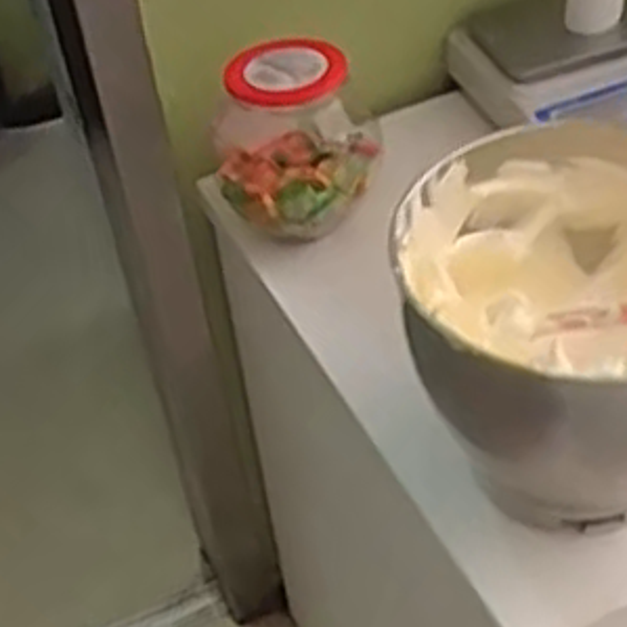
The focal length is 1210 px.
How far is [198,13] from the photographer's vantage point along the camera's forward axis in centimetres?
115.7

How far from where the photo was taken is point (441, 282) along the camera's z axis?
792 mm

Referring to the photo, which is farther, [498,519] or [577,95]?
[577,95]

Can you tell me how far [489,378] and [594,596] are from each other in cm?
17.1

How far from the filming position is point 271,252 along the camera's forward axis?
1.148 meters

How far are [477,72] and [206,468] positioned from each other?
2.416ft

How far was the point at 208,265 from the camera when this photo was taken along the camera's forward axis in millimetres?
1472

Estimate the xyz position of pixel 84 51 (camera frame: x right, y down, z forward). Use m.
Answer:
(-0.227, -0.261, 1.236)

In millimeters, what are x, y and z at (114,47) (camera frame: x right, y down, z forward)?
(-200, -268, 1244)

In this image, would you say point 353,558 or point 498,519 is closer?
point 498,519

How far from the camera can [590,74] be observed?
1.176 metres

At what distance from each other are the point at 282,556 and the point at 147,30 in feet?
2.755

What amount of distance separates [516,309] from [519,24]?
21.71 inches

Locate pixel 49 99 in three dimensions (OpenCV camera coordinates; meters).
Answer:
(-0.568, -0.460, 2.666)

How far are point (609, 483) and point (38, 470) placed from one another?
1491 millimetres

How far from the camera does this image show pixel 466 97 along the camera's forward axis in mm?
1279

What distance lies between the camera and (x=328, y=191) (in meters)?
1.063

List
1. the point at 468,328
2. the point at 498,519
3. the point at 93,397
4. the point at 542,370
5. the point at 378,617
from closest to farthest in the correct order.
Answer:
the point at 542,370 → the point at 468,328 → the point at 498,519 → the point at 378,617 → the point at 93,397

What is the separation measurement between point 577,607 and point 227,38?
2.158ft

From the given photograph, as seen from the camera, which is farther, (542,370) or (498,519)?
(498,519)

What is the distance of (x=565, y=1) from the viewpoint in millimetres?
1234

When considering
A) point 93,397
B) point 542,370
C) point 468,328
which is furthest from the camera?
point 93,397

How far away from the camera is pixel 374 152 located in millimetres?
1079
